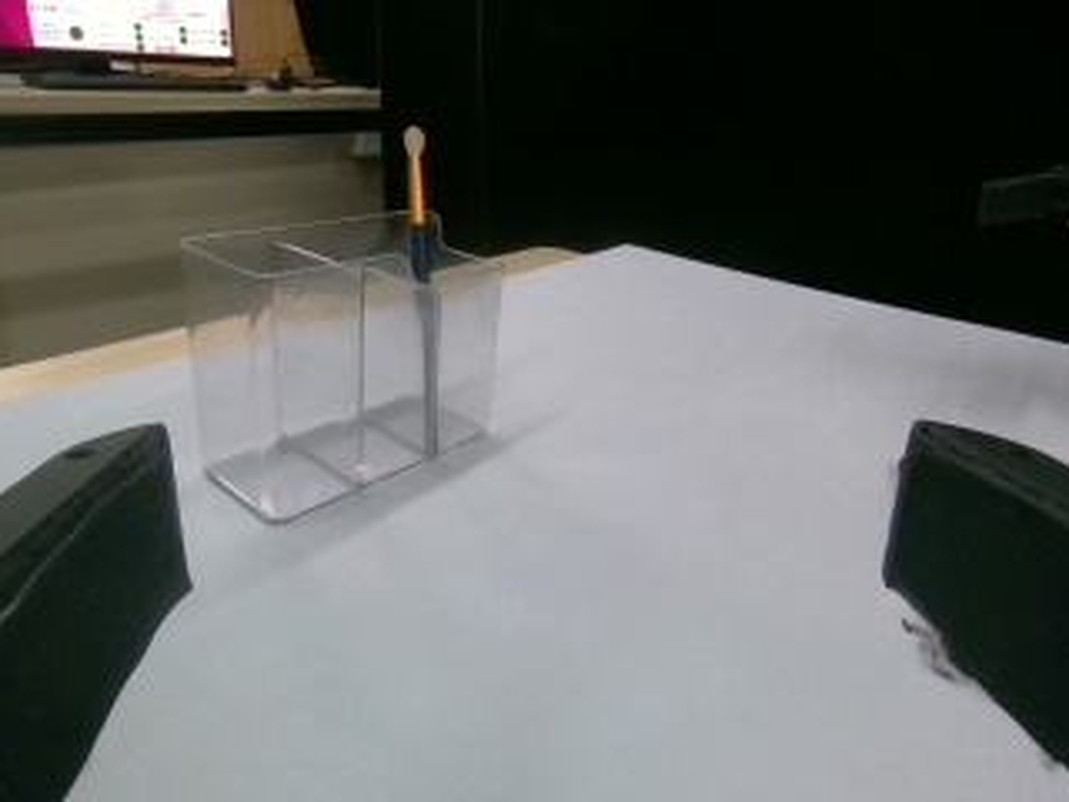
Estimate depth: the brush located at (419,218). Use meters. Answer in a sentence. The distance from the camera to the brush located at (419,218) is 0.343 m.
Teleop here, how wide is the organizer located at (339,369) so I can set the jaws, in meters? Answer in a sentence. To fit around the organizer located at (339,369), the fingers should spread 0.133 m.
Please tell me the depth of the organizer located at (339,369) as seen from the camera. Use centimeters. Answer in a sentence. The camera sees the organizer located at (339,369) at a depth of 27.6 cm.
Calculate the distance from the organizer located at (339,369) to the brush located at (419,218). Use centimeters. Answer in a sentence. The Euclidean distance from the organizer located at (339,369) to the brush located at (419,218) measures 10.4 cm.
